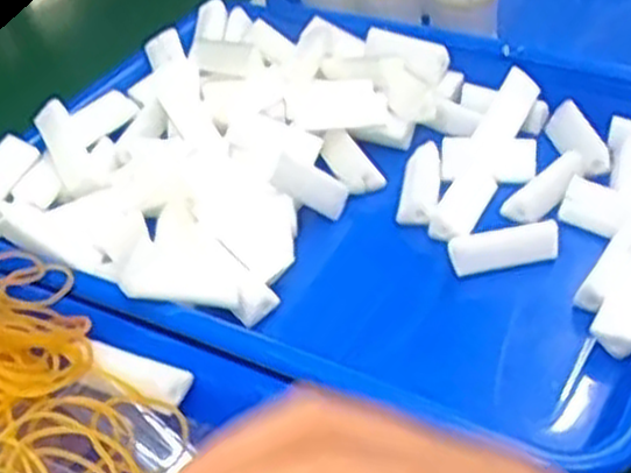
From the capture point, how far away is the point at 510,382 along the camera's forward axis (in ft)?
1.21

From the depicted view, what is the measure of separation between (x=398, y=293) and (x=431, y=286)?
0.02 metres

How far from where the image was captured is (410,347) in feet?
1.29

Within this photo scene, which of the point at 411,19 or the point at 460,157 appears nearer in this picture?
the point at 460,157

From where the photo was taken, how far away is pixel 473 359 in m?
0.38

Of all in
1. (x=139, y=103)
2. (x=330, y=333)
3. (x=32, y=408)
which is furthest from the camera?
(x=139, y=103)

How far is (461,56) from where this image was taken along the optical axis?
1.669 ft

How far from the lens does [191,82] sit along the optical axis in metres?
0.51

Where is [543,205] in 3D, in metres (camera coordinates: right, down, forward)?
(0.104, -0.014, 0.419)

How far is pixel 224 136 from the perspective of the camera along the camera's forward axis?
0.47 meters

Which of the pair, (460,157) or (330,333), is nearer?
(330,333)

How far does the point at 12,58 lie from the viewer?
1801 mm

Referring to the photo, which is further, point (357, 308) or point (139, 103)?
point (139, 103)

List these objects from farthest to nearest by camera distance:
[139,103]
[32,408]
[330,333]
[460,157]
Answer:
1. [139,103]
2. [460,157]
3. [330,333]
4. [32,408]

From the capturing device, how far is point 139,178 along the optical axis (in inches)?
18.13

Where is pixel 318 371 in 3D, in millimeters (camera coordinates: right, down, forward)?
(1, 50, 341)

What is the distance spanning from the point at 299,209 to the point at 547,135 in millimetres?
141

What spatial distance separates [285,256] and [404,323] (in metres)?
0.06

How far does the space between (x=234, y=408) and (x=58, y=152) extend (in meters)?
0.19

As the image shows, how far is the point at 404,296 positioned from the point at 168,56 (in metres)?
0.21

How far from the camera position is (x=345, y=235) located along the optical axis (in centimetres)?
44.4

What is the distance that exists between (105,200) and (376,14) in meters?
0.21

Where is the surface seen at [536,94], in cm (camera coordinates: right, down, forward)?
(11.3, -7.2, 47.1)
